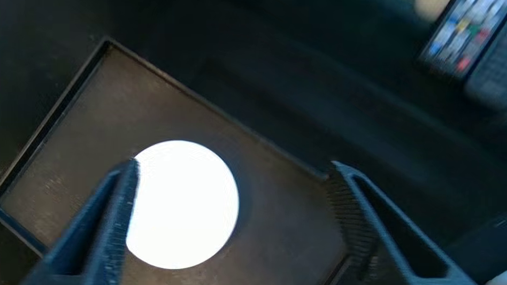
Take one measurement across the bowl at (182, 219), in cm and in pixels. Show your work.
True size ≈ 12.8 cm
Opposite edges: (178, 269), (190, 142)
Apparent size = sqrt((190 - 178)^2 + (269 - 142)^2) = 128 px
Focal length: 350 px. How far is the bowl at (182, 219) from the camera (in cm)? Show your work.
Distance = focal length * true size / apparent size = 350 * 12.8 / 128 = 35.0 cm
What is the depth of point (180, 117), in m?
0.394
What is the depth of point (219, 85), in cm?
39.9
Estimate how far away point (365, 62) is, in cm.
37.6
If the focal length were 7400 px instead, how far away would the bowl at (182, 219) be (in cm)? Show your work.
Distance = focal length * true size / apparent size = 7400 * 12.8 / 128 = 740.0 cm
